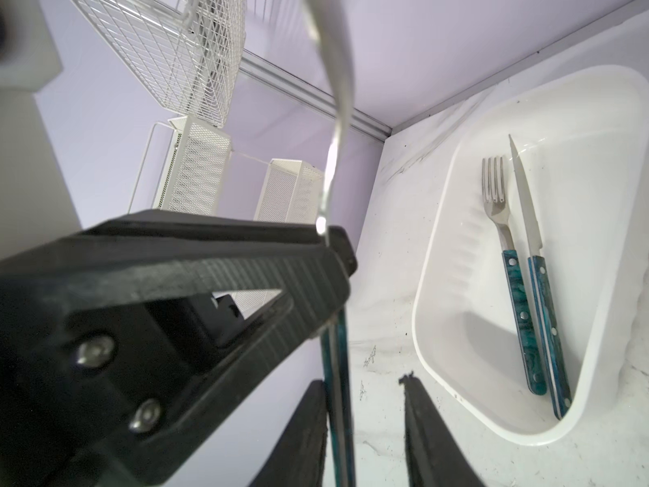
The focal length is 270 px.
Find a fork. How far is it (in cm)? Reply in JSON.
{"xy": [493, 185], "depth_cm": 30.2}
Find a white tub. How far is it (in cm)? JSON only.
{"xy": [593, 144], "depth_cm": 23.0}
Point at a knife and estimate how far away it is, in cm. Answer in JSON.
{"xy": [550, 347], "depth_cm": 21.3}
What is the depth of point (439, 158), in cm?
43.6
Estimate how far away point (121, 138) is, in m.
0.484
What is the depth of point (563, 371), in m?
0.207
